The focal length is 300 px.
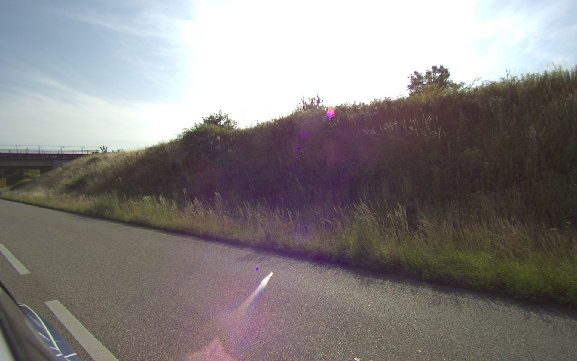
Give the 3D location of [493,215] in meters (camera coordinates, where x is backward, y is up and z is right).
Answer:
(-6.98, -0.82, 4.86)

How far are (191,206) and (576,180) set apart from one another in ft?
44.3

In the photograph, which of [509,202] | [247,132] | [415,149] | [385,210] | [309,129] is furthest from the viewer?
[247,132]

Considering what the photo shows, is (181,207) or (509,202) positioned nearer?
(509,202)

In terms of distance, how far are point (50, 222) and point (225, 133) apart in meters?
13.5

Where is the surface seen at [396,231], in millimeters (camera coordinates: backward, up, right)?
(-8157, -1371, 3058)

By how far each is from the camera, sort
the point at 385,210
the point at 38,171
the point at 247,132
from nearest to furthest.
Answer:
the point at 385,210 < the point at 247,132 < the point at 38,171

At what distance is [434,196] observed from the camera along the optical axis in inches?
344

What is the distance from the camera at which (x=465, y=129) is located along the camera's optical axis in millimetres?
10496

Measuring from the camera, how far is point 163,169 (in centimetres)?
2300

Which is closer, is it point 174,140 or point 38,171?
point 174,140

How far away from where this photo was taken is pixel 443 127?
10.9 metres

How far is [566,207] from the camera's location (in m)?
6.64

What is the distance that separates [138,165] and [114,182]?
2.96 m

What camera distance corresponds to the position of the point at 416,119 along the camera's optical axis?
40.8 ft

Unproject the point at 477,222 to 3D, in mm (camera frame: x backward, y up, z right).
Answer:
(-7113, -989, 4592)

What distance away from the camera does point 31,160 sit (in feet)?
179

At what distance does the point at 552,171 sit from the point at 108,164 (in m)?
40.6

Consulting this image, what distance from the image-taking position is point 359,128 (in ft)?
45.4

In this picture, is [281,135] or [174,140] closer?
[281,135]

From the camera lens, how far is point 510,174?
26.2ft

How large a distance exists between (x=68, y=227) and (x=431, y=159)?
43.0 feet

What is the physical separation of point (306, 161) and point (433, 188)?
20.4 ft
